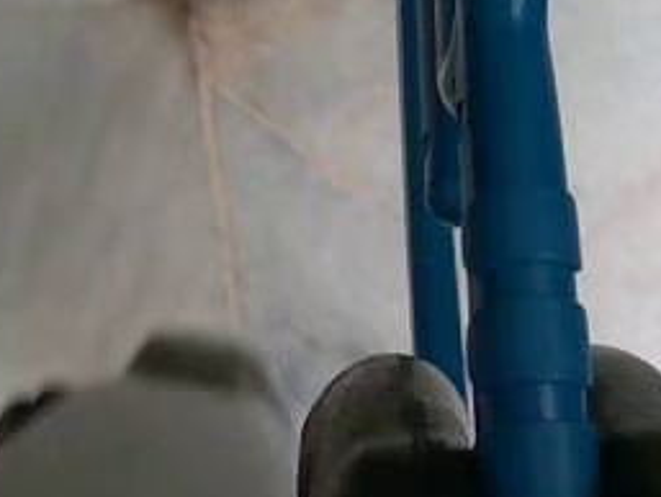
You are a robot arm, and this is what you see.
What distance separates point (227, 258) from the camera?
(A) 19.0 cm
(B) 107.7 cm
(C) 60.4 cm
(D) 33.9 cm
C
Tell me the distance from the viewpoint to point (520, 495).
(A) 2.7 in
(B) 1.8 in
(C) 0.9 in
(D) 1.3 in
A
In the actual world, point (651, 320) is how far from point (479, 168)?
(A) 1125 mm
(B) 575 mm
B
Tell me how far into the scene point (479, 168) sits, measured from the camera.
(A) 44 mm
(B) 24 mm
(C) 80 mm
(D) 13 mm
C
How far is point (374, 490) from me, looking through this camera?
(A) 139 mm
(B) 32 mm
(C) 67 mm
C
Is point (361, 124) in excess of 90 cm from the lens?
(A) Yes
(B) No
B
